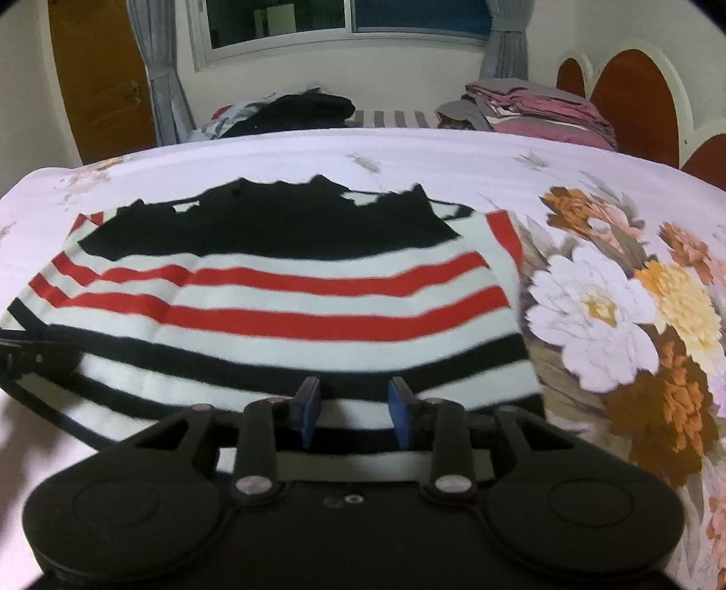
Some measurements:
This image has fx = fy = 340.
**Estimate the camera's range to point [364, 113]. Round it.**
146 cm

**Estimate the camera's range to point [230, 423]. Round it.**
8 cm

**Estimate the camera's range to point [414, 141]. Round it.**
41 cm

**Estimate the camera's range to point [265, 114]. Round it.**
106 cm

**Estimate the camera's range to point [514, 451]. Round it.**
6 cm

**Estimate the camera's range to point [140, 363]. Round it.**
17 cm

